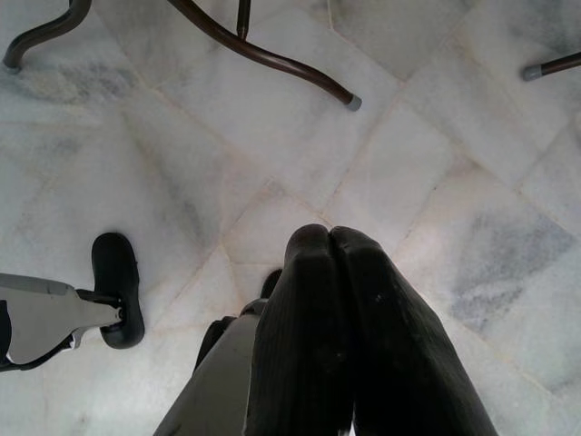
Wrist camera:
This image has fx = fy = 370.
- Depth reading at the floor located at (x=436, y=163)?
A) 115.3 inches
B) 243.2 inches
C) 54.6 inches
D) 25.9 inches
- D) 25.9 inches
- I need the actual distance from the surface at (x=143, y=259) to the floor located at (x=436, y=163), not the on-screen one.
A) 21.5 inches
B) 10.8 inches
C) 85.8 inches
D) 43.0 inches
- A) 21.5 inches
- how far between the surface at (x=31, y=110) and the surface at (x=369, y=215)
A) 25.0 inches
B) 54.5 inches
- A) 25.0 inches
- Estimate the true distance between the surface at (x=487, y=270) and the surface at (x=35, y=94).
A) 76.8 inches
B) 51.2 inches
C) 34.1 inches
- C) 34.1 inches
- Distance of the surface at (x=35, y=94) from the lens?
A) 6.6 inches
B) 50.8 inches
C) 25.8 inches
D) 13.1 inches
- C) 25.8 inches
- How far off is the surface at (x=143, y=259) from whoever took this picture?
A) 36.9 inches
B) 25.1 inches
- B) 25.1 inches
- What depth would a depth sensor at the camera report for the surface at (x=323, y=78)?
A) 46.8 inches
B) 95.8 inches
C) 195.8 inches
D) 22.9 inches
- D) 22.9 inches
